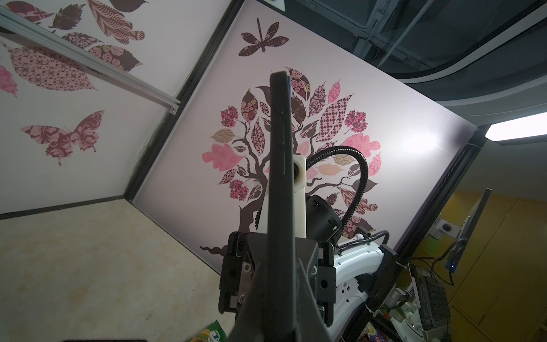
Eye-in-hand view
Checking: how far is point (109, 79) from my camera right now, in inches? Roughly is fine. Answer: 22
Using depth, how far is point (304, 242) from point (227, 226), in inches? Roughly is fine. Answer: 27
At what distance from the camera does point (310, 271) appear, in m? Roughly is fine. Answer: 0.14
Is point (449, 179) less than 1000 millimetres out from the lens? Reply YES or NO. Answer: YES
